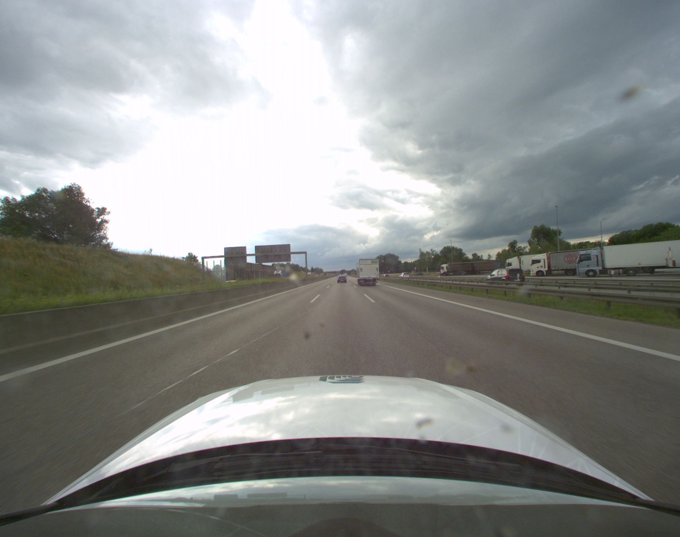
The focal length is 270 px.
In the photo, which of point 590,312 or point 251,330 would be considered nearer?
point 251,330

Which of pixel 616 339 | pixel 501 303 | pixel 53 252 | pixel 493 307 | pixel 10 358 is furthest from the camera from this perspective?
pixel 53 252

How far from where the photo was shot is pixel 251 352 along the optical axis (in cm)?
532

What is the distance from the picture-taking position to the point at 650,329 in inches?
268

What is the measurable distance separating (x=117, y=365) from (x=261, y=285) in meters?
16.3

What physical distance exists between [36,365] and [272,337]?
4185 millimetres

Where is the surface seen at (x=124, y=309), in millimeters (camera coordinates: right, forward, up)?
(-6130, 7609, -1139)

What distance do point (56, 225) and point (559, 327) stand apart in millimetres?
101143

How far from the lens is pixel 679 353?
15.9 ft

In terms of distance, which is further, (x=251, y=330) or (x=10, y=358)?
(x=251, y=330)

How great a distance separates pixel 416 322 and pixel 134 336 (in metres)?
7.88

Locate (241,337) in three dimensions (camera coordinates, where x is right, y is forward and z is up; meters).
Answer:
(-2.48, 6.71, -1.70)

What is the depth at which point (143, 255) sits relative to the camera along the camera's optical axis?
6063 centimetres

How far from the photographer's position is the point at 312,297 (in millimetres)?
18376

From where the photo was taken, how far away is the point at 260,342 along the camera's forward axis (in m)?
6.19

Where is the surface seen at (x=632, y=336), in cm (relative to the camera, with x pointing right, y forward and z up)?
(651, 609, -151)

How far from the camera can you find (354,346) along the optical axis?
5.67m

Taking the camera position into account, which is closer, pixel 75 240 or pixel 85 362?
pixel 85 362

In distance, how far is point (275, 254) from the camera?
65.7 meters

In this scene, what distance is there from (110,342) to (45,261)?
46.2 meters

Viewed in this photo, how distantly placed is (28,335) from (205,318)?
4969mm

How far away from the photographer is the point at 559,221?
49.0 metres

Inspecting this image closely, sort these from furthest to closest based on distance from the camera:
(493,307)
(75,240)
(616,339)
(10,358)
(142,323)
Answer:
1. (75,240)
2. (493,307)
3. (142,323)
4. (616,339)
5. (10,358)
